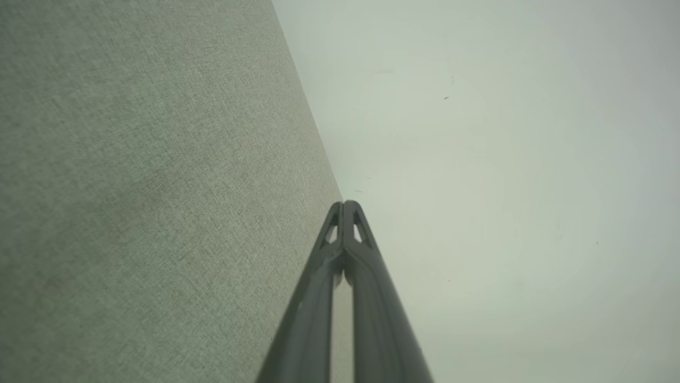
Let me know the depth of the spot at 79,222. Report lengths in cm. Somewhere near 12.2 centimeters.
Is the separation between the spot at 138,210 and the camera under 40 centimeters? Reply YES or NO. YES
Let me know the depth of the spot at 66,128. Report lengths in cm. About 12.0 centimeters.
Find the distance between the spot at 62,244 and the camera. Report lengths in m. 0.115 meters or so.
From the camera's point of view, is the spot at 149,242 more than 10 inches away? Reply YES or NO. NO
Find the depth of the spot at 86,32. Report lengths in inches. 5.2 inches or so.
